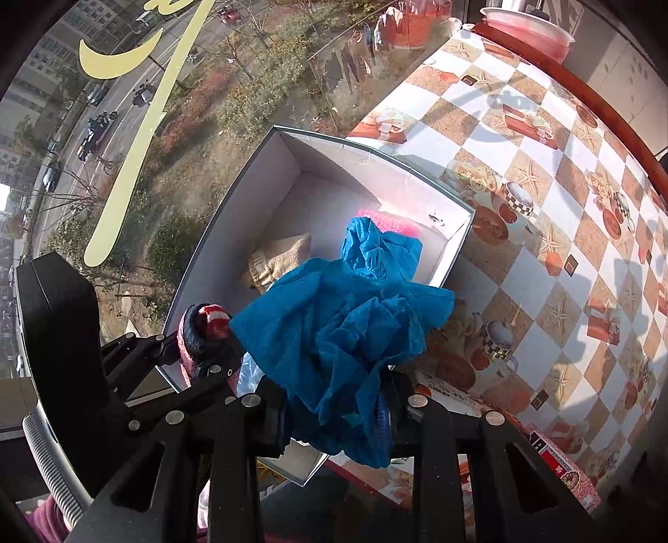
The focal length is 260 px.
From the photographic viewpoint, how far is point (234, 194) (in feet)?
0.720

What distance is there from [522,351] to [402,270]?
18.2 cm

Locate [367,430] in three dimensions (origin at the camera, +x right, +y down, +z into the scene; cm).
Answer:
(1.1, 5.1, 8.1)

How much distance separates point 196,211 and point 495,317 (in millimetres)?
1282

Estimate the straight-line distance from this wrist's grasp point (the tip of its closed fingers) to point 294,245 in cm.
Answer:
15.0

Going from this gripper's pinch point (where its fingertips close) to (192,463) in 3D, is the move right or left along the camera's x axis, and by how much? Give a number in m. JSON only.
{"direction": "left", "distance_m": 0.042}

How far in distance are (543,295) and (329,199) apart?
0.943 feet

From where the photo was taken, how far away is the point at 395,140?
284 millimetres

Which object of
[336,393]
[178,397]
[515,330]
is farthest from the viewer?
[515,330]

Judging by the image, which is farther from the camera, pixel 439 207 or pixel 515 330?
pixel 515 330

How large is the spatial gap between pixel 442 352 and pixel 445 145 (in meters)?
0.252

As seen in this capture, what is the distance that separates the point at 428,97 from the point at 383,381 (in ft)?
1.219

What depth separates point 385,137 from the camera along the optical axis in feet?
0.940

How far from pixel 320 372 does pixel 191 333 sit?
0.319ft

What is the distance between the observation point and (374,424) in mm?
82

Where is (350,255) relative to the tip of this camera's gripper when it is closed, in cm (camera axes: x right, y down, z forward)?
(1.2, -6.3, 10.2)

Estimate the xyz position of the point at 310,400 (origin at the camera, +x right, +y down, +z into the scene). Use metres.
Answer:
(-0.010, 0.041, 0.086)

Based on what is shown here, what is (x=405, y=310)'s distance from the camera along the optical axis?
0.312 ft

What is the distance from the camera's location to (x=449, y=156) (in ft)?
0.886

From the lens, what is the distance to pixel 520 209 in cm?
24.8

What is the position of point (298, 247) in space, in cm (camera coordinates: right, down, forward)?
(-3.7, -3.7, 24.8)

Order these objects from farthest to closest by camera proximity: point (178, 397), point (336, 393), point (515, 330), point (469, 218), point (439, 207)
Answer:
point (515, 330)
point (439, 207)
point (469, 218)
point (178, 397)
point (336, 393)

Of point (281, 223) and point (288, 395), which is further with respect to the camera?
point (281, 223)

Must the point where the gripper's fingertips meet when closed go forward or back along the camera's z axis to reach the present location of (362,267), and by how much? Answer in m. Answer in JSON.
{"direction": "forward", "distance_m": 0.100}

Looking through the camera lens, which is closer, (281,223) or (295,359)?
(295,359)

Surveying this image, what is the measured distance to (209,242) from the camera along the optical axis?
222 mm

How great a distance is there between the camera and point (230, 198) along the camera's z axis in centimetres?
21.7
